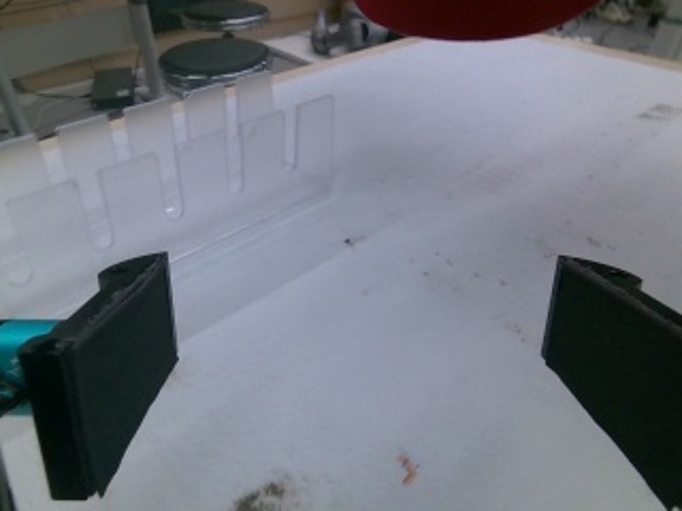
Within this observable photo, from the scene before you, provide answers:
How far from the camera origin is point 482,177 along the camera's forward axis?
1.128ft

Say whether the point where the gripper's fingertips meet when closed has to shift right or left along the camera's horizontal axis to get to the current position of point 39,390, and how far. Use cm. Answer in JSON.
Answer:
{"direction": "left", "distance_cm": 4.3}

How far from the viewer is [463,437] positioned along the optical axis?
18.7 cm

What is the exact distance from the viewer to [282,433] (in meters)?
0.185

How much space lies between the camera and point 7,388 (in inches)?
2.57

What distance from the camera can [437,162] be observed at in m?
0.360

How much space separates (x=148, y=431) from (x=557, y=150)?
1.163 feet

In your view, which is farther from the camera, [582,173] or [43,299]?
[582,173]

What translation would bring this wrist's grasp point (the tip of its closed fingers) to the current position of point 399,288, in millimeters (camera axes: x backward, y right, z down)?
(-137, 28, 10)

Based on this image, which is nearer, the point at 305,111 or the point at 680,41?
the point at 305,111

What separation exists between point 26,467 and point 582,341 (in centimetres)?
19.5

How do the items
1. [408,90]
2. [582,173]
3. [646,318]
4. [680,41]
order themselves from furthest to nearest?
[680,41] → [408,90] → [582,173] → [646,318]

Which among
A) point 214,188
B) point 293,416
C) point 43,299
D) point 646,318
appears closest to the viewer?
point 646,318

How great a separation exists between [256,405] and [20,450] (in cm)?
9.4

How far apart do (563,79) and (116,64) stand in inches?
91.75

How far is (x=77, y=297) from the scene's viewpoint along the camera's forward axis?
230 mm

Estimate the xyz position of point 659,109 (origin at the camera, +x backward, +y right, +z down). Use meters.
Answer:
(-0.445, 0.295, -0.136)

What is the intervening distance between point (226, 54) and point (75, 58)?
0.783 metres

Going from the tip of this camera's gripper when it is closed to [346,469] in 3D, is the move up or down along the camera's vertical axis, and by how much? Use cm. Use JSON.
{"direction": "down", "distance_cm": 7.3}

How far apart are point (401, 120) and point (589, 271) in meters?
0.349

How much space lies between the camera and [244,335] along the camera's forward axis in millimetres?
223

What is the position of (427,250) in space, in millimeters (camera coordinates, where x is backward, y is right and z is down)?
(-277, 50, -3)

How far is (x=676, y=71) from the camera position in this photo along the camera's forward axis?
53.2cm

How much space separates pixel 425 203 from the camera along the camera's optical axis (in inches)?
12.44

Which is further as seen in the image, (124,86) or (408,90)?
(124,86)

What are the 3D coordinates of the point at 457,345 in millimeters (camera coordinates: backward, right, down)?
(-223, 54, 43)

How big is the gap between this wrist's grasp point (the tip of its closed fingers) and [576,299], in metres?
0.048
